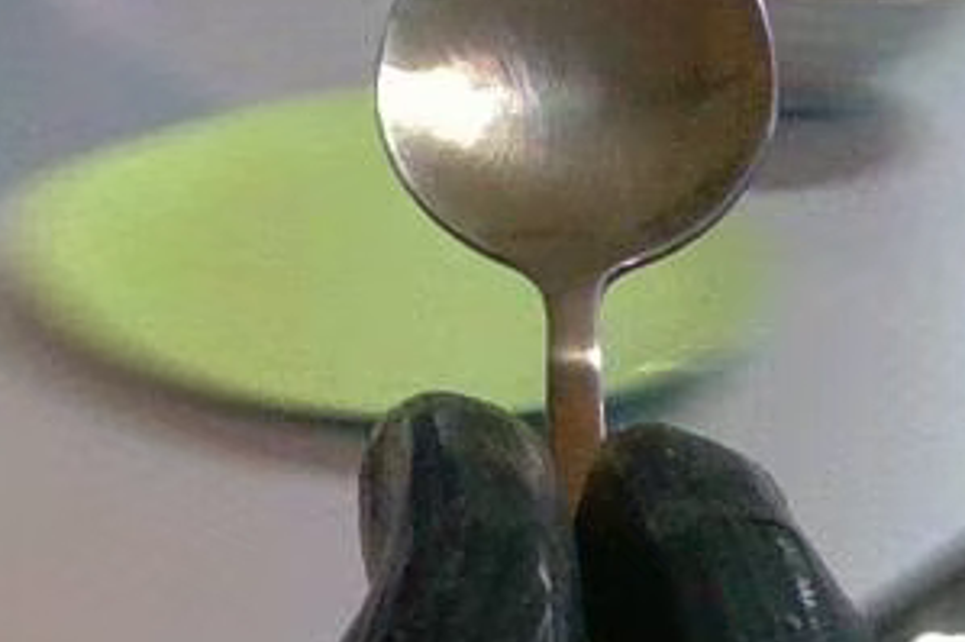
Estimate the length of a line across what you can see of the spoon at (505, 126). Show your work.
True span: about 3.8 cm
Endpoints: (378, 58), (703, 232)
Apparent span = sqrt((703 - 378)^2 + (232 - 58)^2) = 369 px
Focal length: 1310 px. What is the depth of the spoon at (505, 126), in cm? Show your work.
Depth = focal length * true span / apparent span = 1310 * 3.8 / 369 = 13.5 cm
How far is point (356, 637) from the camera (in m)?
0.076
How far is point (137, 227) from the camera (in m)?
0.409
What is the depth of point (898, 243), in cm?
44.1
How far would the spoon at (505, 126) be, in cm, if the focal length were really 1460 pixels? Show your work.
Depth = focal length * true span / apparent span = 1460 * 3.8 / 369 = 15.0 cm
